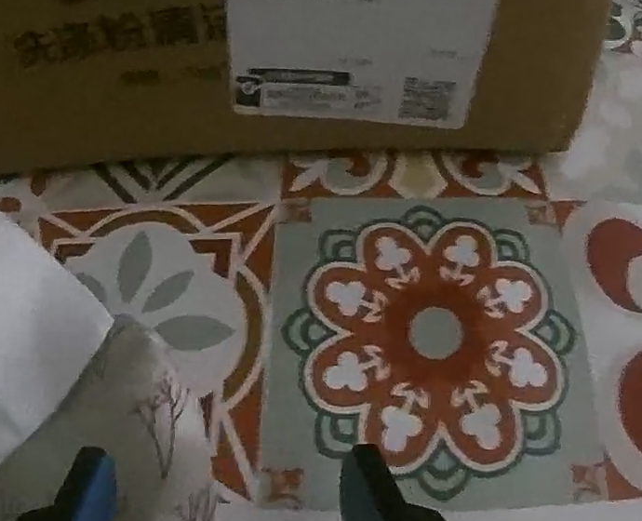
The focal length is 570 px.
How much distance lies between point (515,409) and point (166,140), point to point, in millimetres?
About 138 mm apart.
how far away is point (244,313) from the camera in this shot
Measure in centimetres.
16.3 cm or so.
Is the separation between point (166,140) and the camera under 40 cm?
yes
